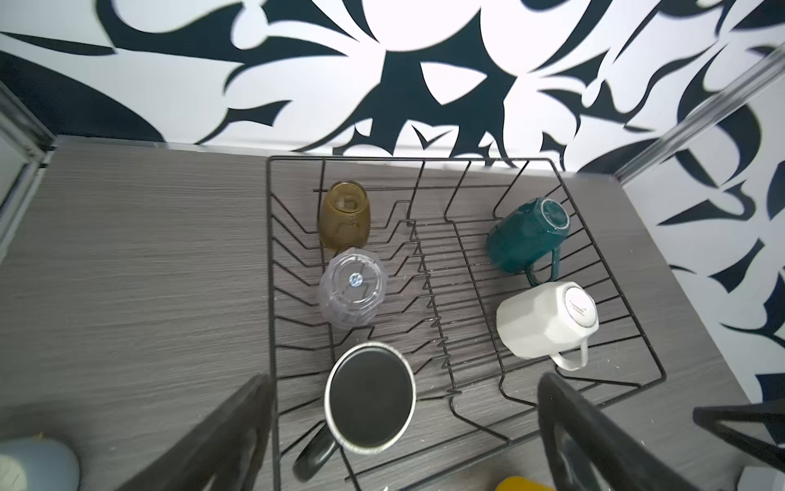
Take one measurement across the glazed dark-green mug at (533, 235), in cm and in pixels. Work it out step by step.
True span ≈ 12.3 cm
Edge pixels: (513, 273), (553, 200)
Span in pixels = √((553 − 513)² + (273 − 200)²) = 83 px
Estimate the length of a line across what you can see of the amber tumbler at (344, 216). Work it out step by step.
True span ≈ 6.5 cm
Edge pixels: (319, 216), (370, 216)
Span in pixels = 370 − 319 = 51 px
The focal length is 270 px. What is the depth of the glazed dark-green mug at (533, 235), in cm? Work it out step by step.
Depth = focal length × true span / span in pixels = 270 × 12.3 / 83 = 40.0 cm
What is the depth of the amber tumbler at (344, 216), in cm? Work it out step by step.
Depth = focal length × true span / span in pixels = 270 × 6.5 / 51 = 34.4 cm
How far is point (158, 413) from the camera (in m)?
0.287
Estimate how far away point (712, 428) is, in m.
0.237
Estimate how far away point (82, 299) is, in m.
0.312
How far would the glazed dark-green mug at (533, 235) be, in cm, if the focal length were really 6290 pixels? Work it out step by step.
Depth = focal length × true span / span in pixels = 6290 × 12.3 / 83 = 932.1 cm
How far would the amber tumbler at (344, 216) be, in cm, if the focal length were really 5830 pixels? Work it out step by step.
Depth = focal length × true span / span in pixels = 5830 × 6.5 / 51 = 743.0 cm
